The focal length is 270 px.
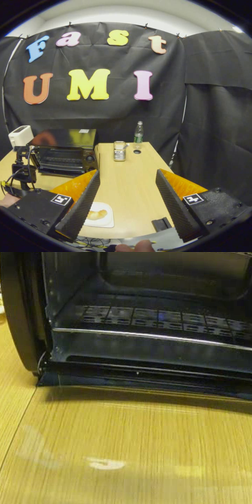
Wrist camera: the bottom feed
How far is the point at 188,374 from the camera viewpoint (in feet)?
0.809

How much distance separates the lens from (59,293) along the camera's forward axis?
0.245 meters

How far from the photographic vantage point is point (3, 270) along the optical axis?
0.185 metres

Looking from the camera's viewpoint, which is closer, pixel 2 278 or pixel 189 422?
pixel 2 278

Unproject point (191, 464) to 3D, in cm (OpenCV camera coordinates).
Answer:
(5.4, 8.1, 20.4)

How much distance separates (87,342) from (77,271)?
11.2cm

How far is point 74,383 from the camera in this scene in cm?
25.4

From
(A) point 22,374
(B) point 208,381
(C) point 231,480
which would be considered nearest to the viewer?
(C) point 231,480

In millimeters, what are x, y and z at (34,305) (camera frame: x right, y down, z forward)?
(-81, -73, 216)

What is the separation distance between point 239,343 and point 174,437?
0.122 metres

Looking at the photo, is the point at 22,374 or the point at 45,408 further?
the point at 22,374

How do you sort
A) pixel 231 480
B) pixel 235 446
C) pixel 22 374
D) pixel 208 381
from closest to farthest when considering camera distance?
1. pixel 231 480
2. pixel 235 446
3. pixel 208 381
4. pixel 22 374

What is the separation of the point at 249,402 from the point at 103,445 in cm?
16.1

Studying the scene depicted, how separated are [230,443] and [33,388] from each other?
20.8cm

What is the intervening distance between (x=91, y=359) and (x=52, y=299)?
77 millimetres

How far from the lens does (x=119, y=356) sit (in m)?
0.261

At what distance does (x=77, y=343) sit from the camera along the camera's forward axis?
10.10 inches

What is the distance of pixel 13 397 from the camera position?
26.2 centimetres

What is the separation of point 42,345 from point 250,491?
240 millimetres

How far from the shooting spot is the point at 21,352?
250 millimetres

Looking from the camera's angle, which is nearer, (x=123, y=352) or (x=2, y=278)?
(x=2, y=278)

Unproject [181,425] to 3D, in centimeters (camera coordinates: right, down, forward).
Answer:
(5.1, 4.9, 23.6)

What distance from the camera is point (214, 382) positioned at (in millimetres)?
247
